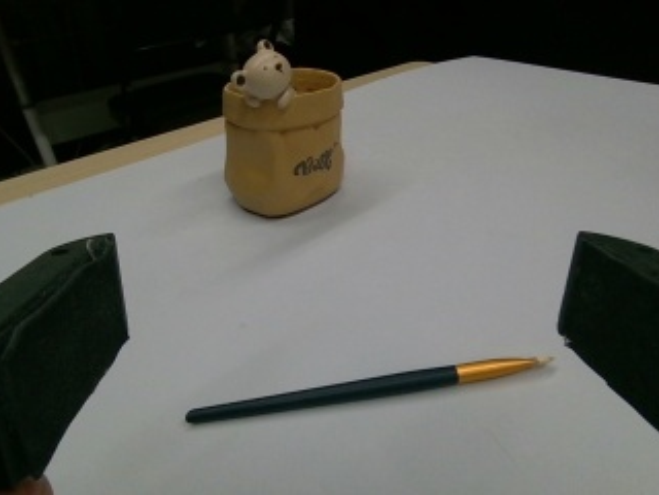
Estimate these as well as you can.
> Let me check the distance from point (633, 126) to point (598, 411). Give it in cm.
34.5 cm.
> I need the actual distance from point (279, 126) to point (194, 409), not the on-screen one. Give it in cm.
16.3 cm.
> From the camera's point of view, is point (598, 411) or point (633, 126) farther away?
Point (633, 126).
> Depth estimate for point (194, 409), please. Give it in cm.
17.2 cm.
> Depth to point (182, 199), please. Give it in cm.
32.1 cm.
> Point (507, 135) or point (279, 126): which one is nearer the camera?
Point (279, 126).
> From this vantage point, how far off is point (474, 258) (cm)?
25.6 cm.
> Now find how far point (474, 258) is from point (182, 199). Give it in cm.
20.4 cm.
